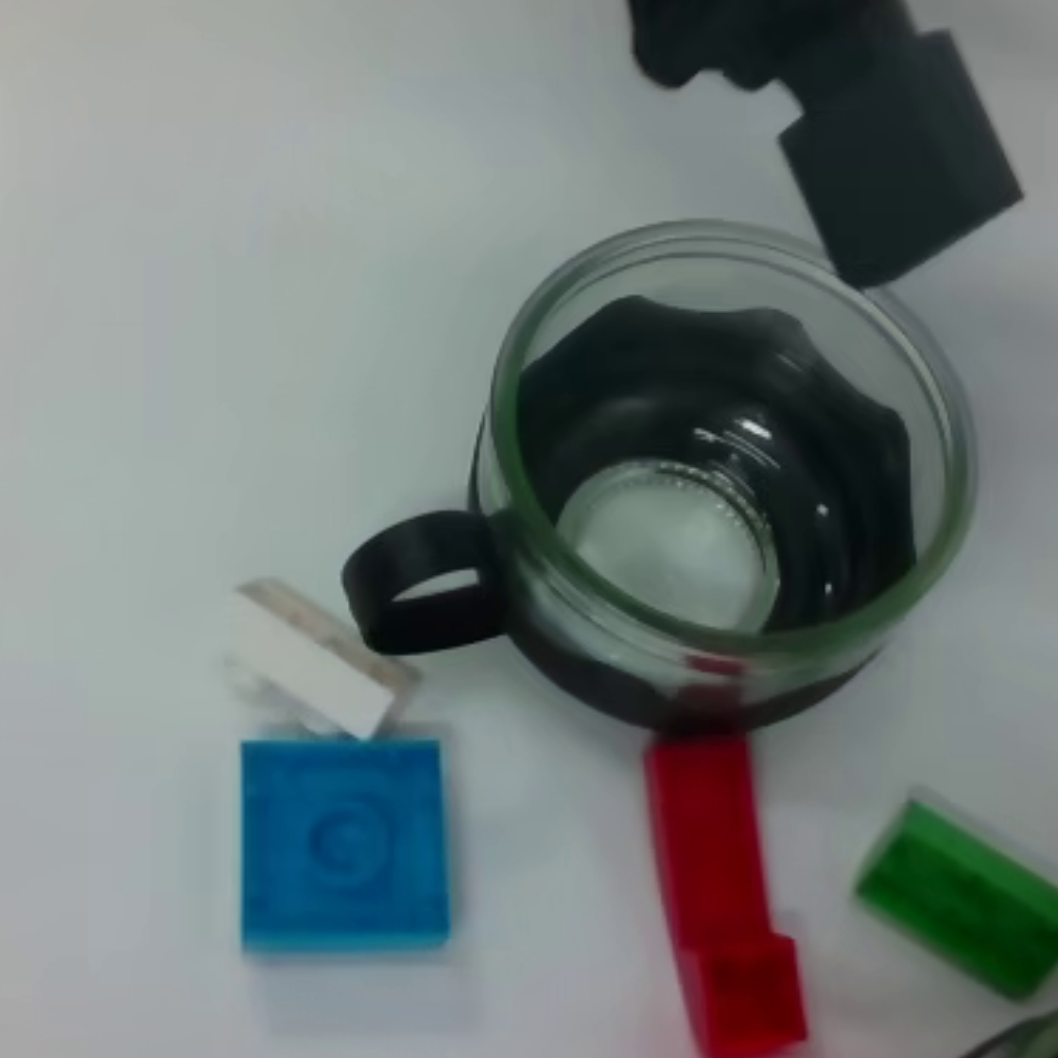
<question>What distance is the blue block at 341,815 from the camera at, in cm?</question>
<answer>27.5 centimetres</answer>
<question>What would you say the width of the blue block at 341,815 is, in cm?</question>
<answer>3.2 centimetres</answer>
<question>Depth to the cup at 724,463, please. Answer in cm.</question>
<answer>30.9 centimetres</answer>
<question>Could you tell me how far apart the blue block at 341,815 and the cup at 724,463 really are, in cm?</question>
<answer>9.5 centimetres</answer>
